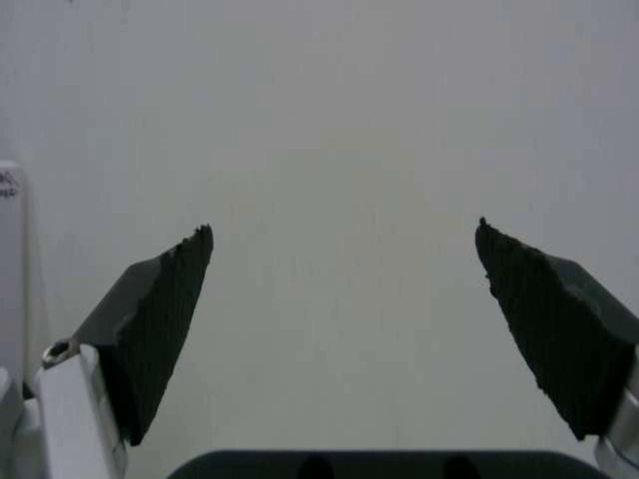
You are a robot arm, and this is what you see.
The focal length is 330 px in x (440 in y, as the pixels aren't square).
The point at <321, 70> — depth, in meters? 0.338 m
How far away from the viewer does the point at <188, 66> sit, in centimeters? 41.6 cm
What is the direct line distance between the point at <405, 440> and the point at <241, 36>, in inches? 15.2 in
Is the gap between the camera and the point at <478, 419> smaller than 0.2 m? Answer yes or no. no
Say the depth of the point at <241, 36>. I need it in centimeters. 37.6 cm
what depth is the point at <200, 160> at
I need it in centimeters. 42.6 cm
